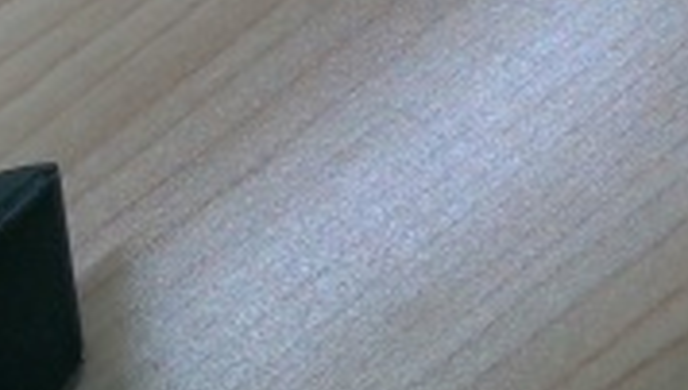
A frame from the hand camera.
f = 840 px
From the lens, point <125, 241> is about 0.11 metres away.
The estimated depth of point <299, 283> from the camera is 0.10 metres.
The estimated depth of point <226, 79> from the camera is 0.11 metres.
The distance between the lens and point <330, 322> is 0.10 metres.
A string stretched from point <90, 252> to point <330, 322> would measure 0.03 metres.
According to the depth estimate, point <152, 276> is 0.11 metres from the camera.
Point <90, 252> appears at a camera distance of 0.11 metres.
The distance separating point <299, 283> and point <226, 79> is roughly 0.03 metres.
